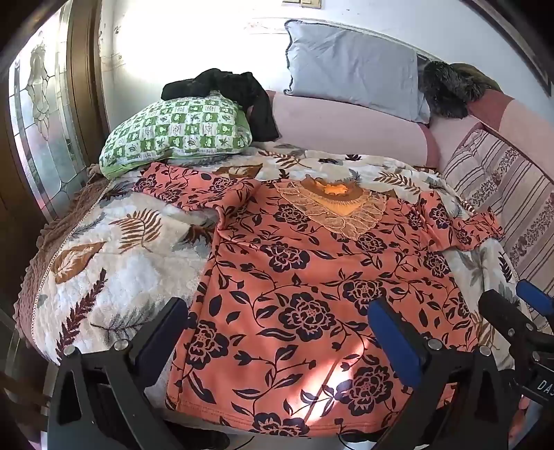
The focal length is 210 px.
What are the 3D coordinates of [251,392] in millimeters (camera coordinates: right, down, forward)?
(-29, 182, 202)

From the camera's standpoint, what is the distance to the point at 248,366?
0.22 metres

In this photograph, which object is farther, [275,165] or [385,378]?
[275,165]

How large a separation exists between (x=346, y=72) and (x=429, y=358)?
0.89 meters

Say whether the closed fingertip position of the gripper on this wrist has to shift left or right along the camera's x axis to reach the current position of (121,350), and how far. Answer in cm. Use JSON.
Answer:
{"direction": "left", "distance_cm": 5.9}

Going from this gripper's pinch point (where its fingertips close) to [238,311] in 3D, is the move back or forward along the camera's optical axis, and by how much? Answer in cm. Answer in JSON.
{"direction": "forward", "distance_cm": 14.3}

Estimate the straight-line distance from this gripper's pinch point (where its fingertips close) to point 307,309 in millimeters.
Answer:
164

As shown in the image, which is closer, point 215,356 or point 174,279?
point 215,356

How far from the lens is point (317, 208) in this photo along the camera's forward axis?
46.0 centimetres

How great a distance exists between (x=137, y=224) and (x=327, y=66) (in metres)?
0.82

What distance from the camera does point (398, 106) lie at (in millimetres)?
642

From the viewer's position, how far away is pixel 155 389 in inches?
7.49

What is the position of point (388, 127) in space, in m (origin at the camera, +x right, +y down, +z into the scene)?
(0.421, -0.416, 0.640)

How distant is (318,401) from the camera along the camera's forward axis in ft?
0.64

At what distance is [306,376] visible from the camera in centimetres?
21.4

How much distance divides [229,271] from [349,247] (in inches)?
8.39

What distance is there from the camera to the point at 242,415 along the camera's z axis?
0.18 meters

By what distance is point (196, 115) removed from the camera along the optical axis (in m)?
0.51

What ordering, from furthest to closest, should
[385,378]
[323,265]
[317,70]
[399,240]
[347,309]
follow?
[317,70] → [399,240] → [323,265] → [347,309] → [385,378]

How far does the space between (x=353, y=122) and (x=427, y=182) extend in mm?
346

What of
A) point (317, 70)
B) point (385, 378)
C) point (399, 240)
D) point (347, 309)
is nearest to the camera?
point (385, 378)

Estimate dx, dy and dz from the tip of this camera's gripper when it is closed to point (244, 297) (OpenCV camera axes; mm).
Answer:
(-44, 48, 157)

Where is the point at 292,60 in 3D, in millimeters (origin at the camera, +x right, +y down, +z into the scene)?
(61, -686, 604)

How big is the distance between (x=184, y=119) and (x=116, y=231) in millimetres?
363

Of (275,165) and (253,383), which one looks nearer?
(253,383)

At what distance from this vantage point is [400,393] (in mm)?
191

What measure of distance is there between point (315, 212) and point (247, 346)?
1.018 ft
